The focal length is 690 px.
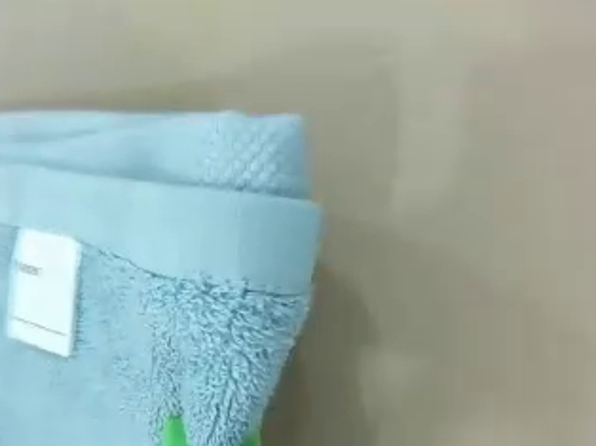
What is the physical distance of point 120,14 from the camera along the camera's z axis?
229 mm

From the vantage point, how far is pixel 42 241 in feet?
0.589

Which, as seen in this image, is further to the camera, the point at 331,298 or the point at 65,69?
the point at 65,69

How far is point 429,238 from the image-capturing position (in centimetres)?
20.5

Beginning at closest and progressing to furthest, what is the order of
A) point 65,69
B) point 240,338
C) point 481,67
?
point 240,338
point 481,67
point 65,69

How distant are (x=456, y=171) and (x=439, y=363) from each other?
0.058 metres

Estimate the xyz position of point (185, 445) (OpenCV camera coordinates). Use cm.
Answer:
(-2.2, 4.4, 13.0)

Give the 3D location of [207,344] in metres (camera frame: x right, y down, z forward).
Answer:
(-0.017, 0.024, 0.132)

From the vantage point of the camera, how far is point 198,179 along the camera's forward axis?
139 millimetres

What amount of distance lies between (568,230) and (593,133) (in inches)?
1.20

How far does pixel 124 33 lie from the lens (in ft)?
0.749

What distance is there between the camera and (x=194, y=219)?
0.447ft

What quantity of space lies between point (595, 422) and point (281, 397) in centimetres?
10.0

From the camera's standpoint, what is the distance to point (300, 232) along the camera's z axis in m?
0.132

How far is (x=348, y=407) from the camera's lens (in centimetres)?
20.8

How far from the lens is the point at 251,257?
130 millimetres

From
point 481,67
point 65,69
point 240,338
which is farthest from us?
point 65,69

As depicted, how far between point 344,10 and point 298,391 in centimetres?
12.2

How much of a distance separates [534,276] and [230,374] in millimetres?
109

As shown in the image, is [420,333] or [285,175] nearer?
[285,175]

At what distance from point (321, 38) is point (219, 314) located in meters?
0.115

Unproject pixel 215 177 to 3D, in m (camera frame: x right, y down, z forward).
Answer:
(-0.016, -0.009, 0.136)
